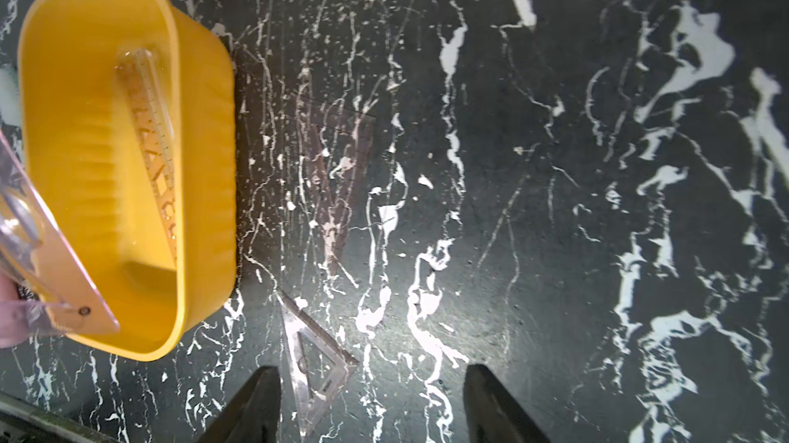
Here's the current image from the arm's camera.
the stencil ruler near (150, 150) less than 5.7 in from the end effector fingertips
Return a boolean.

false

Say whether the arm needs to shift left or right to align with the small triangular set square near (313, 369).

left

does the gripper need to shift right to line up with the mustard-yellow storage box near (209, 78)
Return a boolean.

false

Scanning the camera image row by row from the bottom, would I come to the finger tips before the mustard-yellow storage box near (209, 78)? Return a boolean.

true

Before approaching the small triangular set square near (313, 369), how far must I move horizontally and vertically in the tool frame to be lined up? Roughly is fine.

left 0.05 m and down 0.14 m

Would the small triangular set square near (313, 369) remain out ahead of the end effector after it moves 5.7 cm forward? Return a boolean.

true

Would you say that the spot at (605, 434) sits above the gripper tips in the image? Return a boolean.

false

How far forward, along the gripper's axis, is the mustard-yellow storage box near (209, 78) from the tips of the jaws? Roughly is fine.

about 0.17 m

